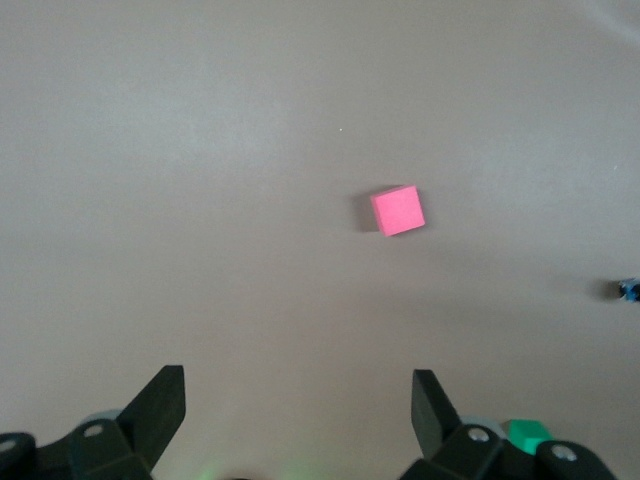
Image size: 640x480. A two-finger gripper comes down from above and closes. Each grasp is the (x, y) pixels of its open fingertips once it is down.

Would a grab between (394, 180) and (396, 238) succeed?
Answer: Yes

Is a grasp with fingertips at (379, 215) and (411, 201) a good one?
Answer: No

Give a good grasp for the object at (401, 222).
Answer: [[370, 217], [421, 200]]

